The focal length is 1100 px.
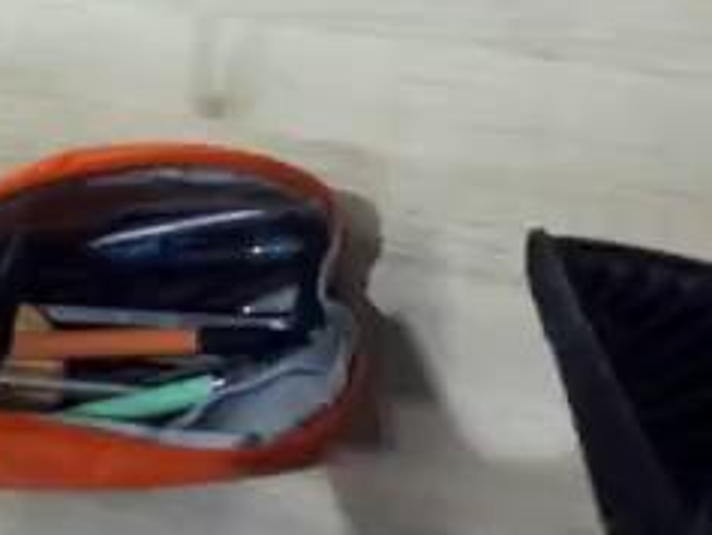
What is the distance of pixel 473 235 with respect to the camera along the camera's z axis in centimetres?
42.9

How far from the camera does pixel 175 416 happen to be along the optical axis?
0.404m

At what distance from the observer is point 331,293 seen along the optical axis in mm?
406

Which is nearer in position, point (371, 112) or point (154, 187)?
point (154, 187)

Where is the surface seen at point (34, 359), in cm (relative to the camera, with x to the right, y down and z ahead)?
(-12.2, 3.5, 41.4)

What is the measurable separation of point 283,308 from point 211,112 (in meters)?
0.096

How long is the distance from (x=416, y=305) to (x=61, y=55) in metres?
0.192

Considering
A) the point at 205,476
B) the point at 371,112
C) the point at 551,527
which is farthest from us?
the point at 371,112

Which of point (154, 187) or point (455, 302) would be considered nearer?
point (154, 187)

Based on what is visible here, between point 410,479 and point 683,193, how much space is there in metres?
0.147

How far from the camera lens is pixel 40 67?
0.474m

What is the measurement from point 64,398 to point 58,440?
53mm

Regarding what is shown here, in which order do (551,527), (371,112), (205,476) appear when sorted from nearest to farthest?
(205,476) → (551,527) → (371,112)

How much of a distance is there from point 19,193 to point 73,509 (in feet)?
0.477

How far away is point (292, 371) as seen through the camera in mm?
384

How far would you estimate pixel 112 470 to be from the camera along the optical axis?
14.25 inches

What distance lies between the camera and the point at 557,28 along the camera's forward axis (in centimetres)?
43.2

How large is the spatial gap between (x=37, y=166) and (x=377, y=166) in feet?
0.462

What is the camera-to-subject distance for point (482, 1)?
43.9cm

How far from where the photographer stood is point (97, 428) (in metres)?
0.360

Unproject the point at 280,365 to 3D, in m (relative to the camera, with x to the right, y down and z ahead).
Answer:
(-0.027, 0.034, 0.390)

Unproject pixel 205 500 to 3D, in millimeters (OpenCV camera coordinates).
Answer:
(-59, 90, 435)
